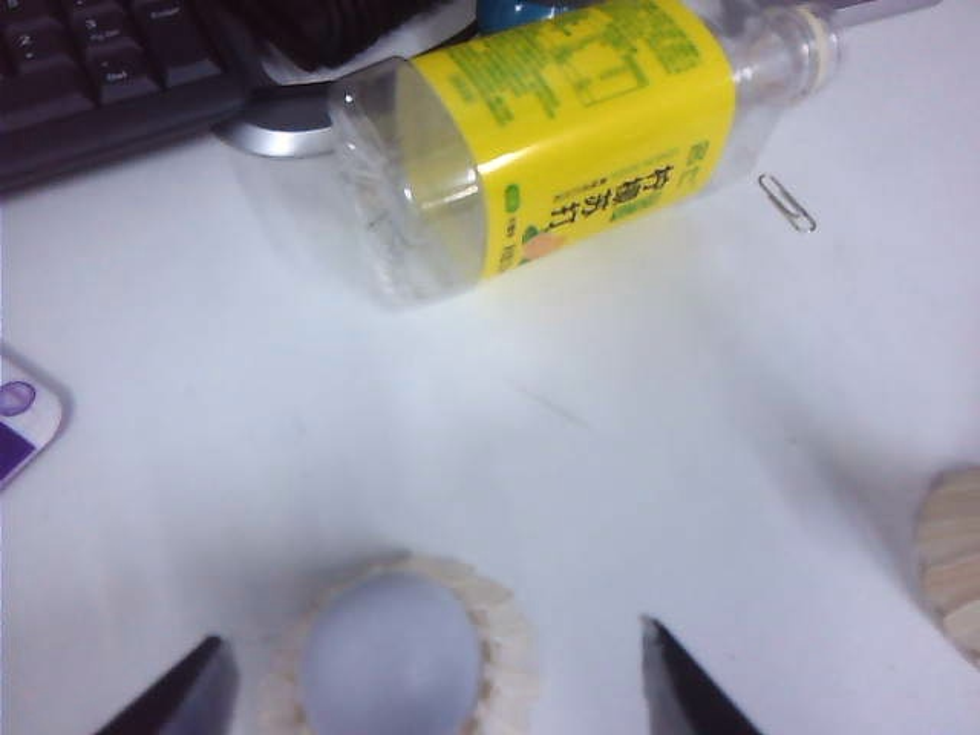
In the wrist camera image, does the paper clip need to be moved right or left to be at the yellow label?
left

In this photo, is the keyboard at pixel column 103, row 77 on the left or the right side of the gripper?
left

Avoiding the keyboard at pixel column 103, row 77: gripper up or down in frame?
down

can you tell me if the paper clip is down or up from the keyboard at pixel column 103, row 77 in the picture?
down

